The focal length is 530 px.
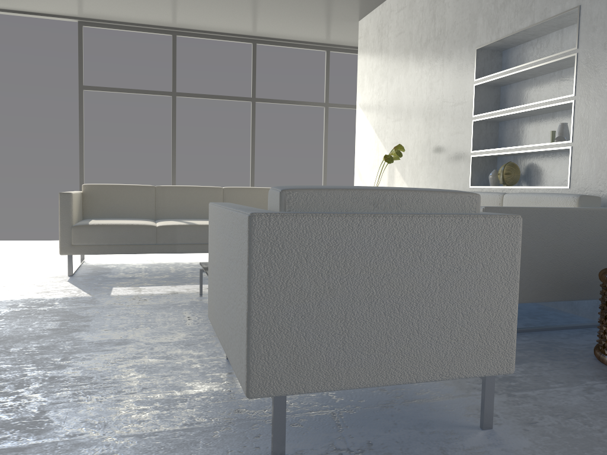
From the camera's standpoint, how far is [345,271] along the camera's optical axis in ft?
4.17

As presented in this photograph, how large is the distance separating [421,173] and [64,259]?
10.3 ft

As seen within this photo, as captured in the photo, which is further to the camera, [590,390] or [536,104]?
[536,104]

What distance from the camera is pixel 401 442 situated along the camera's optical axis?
136 centimetres

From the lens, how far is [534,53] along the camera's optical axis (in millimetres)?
3462

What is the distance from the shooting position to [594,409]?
1600mm

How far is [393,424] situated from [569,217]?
1496 millimetres

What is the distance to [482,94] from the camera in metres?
3.75

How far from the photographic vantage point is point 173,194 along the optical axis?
14.6ft

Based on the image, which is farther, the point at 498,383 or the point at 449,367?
the point at 498,383

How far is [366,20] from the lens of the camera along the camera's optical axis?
5.58m

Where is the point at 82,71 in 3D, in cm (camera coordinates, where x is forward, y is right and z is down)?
(594, -250, -176)

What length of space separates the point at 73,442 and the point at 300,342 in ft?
2.09

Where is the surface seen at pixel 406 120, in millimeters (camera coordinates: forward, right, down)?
(4710, 927, -959)

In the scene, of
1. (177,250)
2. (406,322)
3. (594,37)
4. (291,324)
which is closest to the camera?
(291,324)

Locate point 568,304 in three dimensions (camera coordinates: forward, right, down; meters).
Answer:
(2.91, 1.47, 0.42)

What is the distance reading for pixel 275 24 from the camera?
19.5 ft

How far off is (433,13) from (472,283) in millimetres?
3515

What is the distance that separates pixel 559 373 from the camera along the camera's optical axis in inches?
75.4

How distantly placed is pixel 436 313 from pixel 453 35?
10.6 feet

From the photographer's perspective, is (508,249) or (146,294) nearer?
(508,249)

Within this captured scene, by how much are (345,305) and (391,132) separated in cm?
395

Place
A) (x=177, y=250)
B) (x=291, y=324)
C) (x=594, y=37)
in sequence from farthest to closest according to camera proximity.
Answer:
(x=177, y=250) → (x=594, y=37) → (x=291, y=324)
